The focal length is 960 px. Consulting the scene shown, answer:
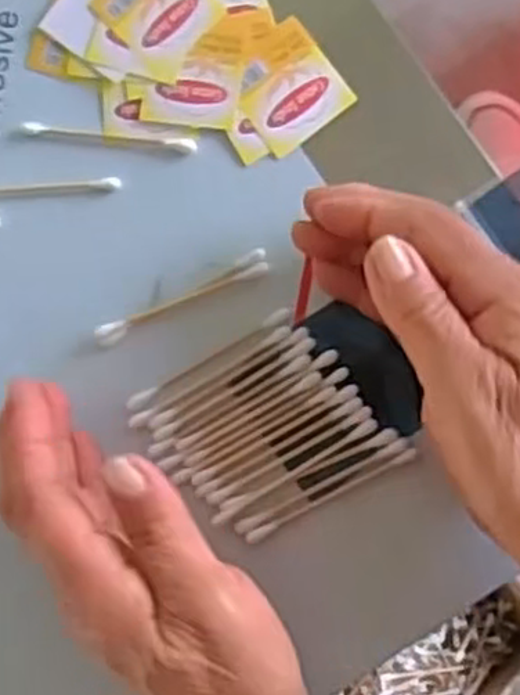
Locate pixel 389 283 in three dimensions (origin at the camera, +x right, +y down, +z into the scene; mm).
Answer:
(41, -21, 306)

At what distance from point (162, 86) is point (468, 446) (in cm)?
19.4

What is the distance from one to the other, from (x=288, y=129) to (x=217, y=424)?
0.120m

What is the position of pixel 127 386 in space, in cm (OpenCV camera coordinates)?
(-5.2, 1.6, 38.2)

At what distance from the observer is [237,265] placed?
14.93 inches

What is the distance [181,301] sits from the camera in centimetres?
38.2

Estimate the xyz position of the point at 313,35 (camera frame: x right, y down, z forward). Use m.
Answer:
(0.021, -0.125, 0.383)

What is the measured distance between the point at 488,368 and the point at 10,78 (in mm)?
237

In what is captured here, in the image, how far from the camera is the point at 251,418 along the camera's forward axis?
0.376m

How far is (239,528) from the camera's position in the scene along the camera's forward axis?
0.372m

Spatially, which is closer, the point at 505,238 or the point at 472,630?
the point at 505,238

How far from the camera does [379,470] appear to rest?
0.368 meters

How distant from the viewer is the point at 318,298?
376mm

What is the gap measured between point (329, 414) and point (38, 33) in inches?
7.81

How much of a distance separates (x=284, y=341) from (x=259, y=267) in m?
0.031

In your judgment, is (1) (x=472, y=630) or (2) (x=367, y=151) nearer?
(2) (x=367, y=151)

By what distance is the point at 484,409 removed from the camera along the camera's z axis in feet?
0.949

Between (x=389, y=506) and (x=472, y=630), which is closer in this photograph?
(x=389, y=506)

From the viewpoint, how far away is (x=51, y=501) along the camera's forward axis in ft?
1.035

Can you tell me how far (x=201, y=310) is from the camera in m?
0.381
